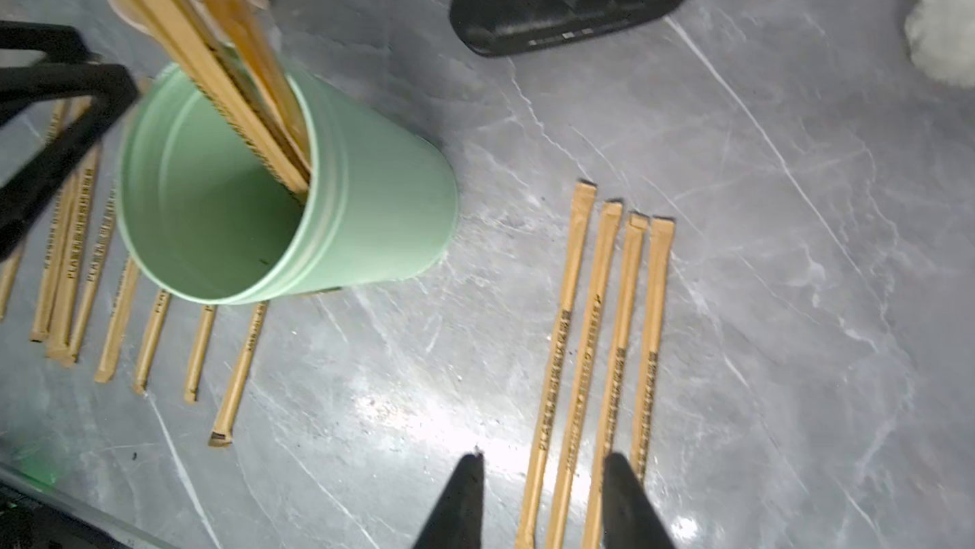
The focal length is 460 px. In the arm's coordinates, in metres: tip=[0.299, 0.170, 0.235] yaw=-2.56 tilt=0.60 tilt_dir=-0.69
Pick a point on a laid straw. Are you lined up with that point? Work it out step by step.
Laid straw: at (582, 199)
Going straight down, the gripper lands at: (594, 337)
Error right in the picture ~ -0.007 m
Error up in the picture ~ 0.087 m
Picture right, in the arm's axes = (cos(yaw), sin(yaw)) = (cos(-2.56), sin(-2.56)) = (-0.836, -0.549)
Picture up, in the arm's axes = (-sin(yaw), cos(yaw)) = (0.549, -0.836)
Move = error right * picture right + error up * picture up = -0.007 * (-0.836, -0.549) + 0.087 * (0.549, -0.836) = (0.054, -0.069) m
Goal = tip + move = (0.299, 0.170) + (0.054, -0.069) = (0.353, 0.101) m
Distance to move = sqrt(0.054**2 + (-0.069)**2) = 0.088 m
Lined up (within 0.02 m)? 0.088 >= 0.02, so no
